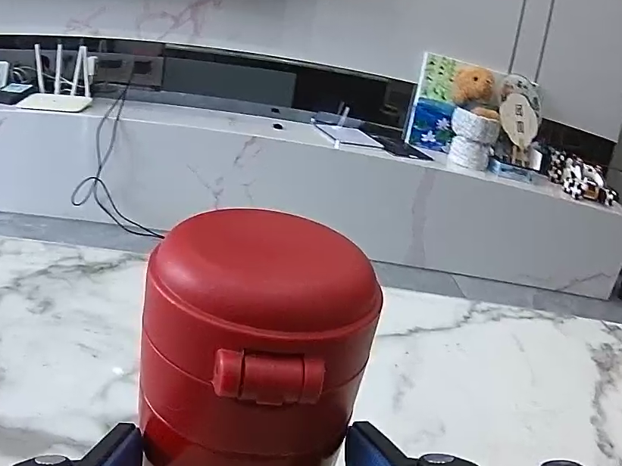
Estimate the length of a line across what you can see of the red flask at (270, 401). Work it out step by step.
True size ~ 5.4 cm
Opposite edges: (140, 395), (353, 406)
Size in pixels = sqrt((353 - 140)**2 + (406 - 395)**2) = 213 px
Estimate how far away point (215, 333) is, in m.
0.12
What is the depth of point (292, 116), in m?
1.67
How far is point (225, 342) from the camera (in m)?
0.12
